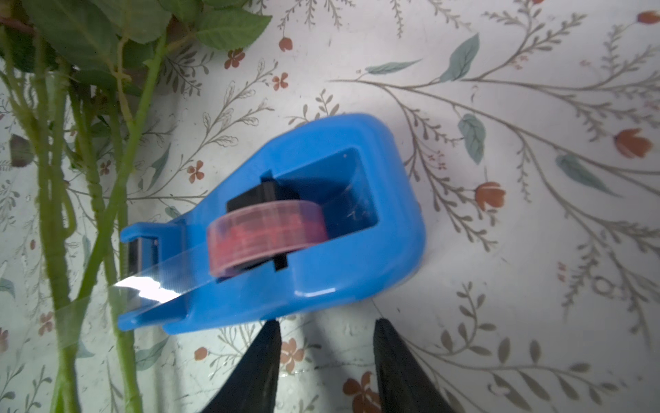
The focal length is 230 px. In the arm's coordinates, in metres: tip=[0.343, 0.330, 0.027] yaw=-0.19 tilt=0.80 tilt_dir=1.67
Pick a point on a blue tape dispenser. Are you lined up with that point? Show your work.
Blue tape dispenser: pixel (326, 175)
Going straight down, the gripper lands at: (334, 329)
Gap right in the picture ≈ 0.004 m
Gap up in the picture ≈ 0.058 m
Picture right, in the arm's axes = (cos(yaw), sin(yaw)) = (cos(-0.19), sin(-0.19)) = (0.982, -0.189)
Picture up, in the arm's axes = (-sin(yaw), cos(yaw)) = (0.189, 0.982)
Move = gap right × picture right + gap up × picture up = 0.004 × (0.982, -0.189) + 0.058 × (0.189, 0.982) = (0.015, 0.056) m
Goal = tip + move = (0.343, 0.330) + (0.015, 0.056) = (0.358, 0.386) m
Distance to move = √(0.015² + 0.056²) = 0.058 m
Lined up (within 0.02 m)? 0.058 ≥ 0.02, so no
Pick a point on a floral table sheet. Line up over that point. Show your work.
Floral table sheet: pixel (512, 92)
Going straight down, the gripper lands at: (334, 329)
Gap right in the picture ≈ 0.085 m
Gap up in the picture ≈ 0.098 m
Picture right, in the arm's axes = (cos(yaw), sin(yaw)) = (cos(-0.19), sin(-0.19)) = (0.982, -0.189)
Picture up, in the arm's axes = (-sin(yaw), cos(yaw)) = (0.189, 0.982)
Move = gap right × picture right + gap up × picture up = 0.085 × (0.982, -0.189) + 0.098 × (0.189, 0.982) = (0.102, 0.080) m
Goal = tip + move = (0.343, 0.330) + (0.102, 0.080) = (0.445, 0.410) m
Distance to move = √(0.102² + 0.080²) = 0.130 m
Lined up before moving (within 0.02 m)? 0.130 ≥ 0.02, so no
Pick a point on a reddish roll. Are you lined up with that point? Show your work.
Reddish roll: pixel (260, 231)
Going straight down, the gripper lands at: (334, 329)
Gap right in the picture ≈ -0.016 m
Gap up in the picture ≈ 0.035 m
Picture right, in the arm's axes = (cos(yaw), sin(yaw)) = (cos(-0.19), sin(-0.19)) = (0.982, -0.189)
Picture up, in the arm's axes = (-sin(yaw), cos(yaw)) = (0.189, 0.982)
Move = gap right × picture right + gap up × picture up = -0.016 × (0.982, -0.189) + 0.035 × (0.189, 0.982) = (-0.009, 0.037) m
Goal = tip + move = (0.343, 0.330) + (-0.009, 0.037) = (0.334, 0.367) m
Distance to move = √((-0.009)² + 0.037²) = 0.038 m
Lined up (within 0.02 m)? 0.038 ≥ 0.02, so no
